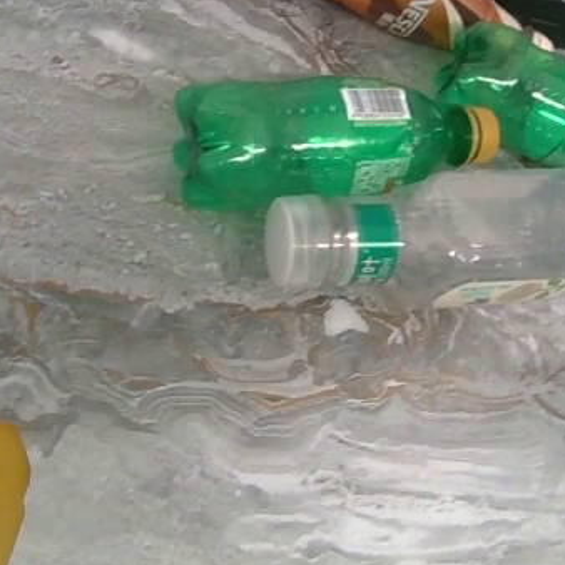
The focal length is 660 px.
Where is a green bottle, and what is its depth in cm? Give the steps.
Location: (328, 136)
Edges: (333, 77), (339, 196)
Size in pixels = √((339 - 333)² + (196 - 77)²) = 119 px
Physical size ≈ 5.3 cm
Depth = focal length · physical size / size in pixels = 660 · 5.3 / 119 = 29.4 cm
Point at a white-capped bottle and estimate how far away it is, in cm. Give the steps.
Location: (519, 234)
Edges: (434, 176), (445, 306)
Size in pixels = √((445 - 434)² + (306 - 176)²) = 130 px
Physical size ≈ 5.9 cm
Depth = focal length · physical size / size in pixels = 660 · 5.9 / 130 = 30.0 cm
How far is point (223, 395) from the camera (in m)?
0.273
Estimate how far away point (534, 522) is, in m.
0.294
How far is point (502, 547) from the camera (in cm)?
28.4
